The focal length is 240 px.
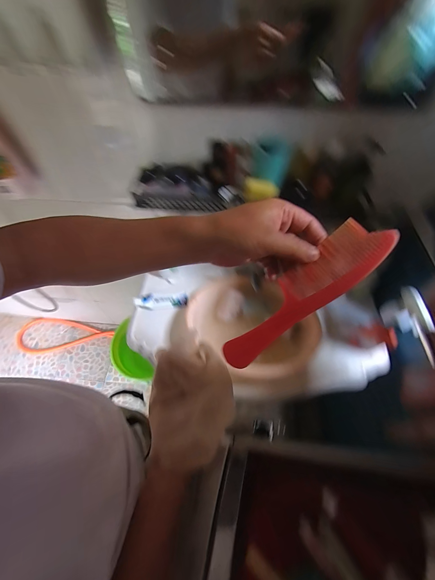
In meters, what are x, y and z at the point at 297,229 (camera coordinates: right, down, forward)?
(0.086, -0.064, 0.256)

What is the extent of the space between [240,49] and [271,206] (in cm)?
75.7

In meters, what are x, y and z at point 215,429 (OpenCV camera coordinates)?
(-0.002, 0.198, 0.341)

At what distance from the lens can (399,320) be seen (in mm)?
584

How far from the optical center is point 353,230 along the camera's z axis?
0.788 feet

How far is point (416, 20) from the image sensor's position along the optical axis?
55.2 cm

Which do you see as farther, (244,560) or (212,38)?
(212,38)

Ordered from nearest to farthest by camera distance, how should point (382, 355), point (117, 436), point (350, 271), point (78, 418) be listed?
point (350, 271)
point (78, 418)
point (117, 436)
point (382, 355)

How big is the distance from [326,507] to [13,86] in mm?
926

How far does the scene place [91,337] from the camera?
1542 mm

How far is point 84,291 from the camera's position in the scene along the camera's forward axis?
4.497 ft

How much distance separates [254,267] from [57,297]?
116.4 cm

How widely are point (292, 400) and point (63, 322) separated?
5.117ft

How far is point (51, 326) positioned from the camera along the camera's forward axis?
5.197 feet

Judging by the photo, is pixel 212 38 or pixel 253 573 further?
pixel 212 38

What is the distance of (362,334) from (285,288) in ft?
1.808

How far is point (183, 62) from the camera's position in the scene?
0.624 meters

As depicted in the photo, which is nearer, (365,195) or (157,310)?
(365,195)

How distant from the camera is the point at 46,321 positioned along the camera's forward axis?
1.602 meters

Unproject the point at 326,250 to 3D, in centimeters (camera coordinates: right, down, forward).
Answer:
(11.4, -4.1, 25.0)

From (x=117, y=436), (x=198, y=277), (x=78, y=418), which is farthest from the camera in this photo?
(x=198, y=277)

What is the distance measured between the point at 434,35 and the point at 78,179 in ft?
3.332

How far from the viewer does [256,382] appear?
1.944ft
